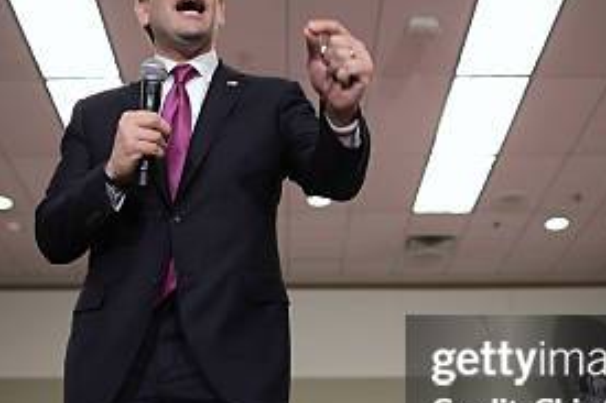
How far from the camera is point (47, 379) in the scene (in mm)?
9179

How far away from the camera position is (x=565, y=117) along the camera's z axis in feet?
21.1

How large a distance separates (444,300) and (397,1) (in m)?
5.14

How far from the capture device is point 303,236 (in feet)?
27.7

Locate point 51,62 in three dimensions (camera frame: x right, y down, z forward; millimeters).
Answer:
(-1654, -911, 5719)

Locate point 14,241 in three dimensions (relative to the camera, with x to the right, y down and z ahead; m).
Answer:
(-2.82, 0.39, 8.43)

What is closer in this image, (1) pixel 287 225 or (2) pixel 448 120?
(2) pixel 448 120

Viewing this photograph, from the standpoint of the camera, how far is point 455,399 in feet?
27.0

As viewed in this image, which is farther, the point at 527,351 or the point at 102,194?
the point at 527,351

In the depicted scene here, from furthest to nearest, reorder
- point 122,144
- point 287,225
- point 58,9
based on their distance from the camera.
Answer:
point 287,225, point 58,9, point 122,144

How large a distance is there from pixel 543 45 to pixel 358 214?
2827 mm

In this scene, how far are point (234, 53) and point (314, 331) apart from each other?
4.52m

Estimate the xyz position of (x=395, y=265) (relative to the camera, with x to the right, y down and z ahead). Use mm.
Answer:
(974, 678, 9185)

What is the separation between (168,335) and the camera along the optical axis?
1.15m

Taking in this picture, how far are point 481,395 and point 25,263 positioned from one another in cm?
483

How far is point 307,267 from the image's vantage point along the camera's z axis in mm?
9219

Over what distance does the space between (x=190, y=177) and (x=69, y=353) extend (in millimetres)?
297

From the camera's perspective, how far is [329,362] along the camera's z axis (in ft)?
30.7

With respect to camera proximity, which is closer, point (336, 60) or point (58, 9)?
point (336, 60)

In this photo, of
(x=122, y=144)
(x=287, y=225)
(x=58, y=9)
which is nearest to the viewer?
(x=122, y=144)

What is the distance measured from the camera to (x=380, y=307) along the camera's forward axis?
31.8 ft

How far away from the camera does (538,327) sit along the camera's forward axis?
9407 millimetres

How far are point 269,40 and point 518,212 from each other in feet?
11.2
